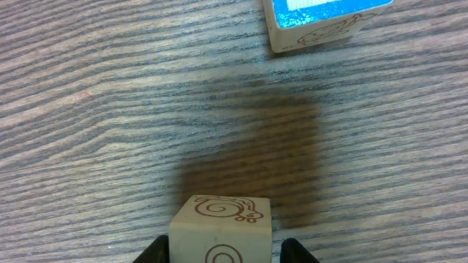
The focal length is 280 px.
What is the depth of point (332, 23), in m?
0.075
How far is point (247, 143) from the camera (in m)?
0.106
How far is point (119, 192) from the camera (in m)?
0.114
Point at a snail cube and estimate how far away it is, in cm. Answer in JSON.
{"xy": [220, 229], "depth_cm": 7.5}
